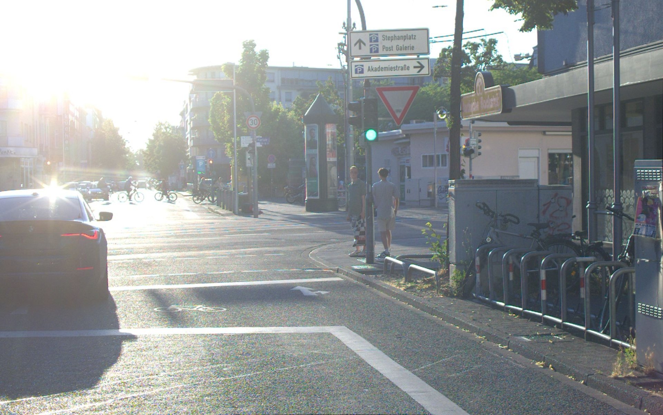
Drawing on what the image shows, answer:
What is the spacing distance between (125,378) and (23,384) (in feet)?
2.57

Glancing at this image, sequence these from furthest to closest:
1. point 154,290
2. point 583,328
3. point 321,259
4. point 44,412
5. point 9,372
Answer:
1. point 321,259
2. point 154,290
3. point 583,328
4. point 9,372
5. point 44,412

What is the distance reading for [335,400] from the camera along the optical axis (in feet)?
27.5

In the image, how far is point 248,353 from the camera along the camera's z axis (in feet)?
35.3

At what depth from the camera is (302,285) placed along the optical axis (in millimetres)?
17969

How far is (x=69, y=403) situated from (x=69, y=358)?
236 cm

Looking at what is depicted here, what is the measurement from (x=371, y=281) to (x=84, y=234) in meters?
5.71

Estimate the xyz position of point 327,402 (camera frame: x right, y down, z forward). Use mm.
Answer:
(-15, 1402, 8412)

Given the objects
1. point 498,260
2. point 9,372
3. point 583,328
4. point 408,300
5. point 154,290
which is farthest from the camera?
point 154,290

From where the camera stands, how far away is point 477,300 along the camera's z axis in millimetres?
14872

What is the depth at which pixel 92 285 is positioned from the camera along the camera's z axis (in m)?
14.4

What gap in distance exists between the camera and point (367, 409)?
8.13m

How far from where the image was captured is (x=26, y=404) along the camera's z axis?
27.2 ft

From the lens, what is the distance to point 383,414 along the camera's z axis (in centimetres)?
803

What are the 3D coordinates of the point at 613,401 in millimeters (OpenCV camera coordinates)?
(2075, 1434, 8636)

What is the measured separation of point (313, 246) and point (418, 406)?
65.7 ft

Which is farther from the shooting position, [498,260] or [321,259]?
[321,259]

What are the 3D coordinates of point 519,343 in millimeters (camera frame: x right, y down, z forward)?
(1788, 1306, 11143)

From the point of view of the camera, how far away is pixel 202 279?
62.6ft

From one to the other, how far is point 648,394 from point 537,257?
418 cm

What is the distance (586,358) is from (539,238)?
501 centimetres

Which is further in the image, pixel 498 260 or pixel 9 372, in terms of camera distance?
pixel 498 260

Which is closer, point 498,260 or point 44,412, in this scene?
point 44,412
